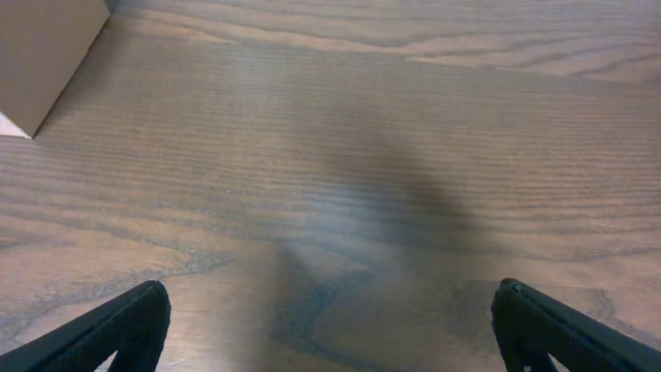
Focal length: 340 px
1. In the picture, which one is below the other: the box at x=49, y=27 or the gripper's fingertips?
The gripper's fingertips.
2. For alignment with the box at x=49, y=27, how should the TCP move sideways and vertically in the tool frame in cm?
19 centimeters left and 7 centimeters up.
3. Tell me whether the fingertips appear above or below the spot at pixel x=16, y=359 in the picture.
Above.
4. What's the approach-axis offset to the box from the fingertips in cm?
18 centimeters.
